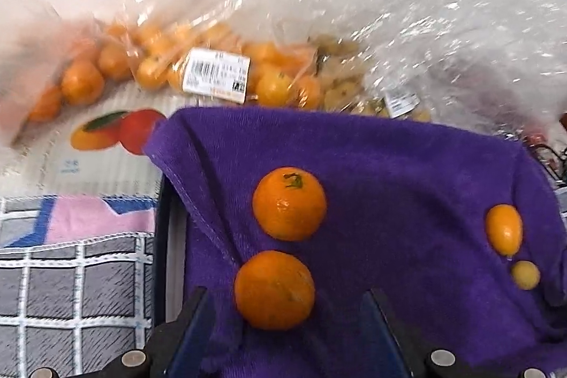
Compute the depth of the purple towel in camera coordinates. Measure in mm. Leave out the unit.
249

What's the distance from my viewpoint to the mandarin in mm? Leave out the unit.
155

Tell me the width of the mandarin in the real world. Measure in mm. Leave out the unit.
41

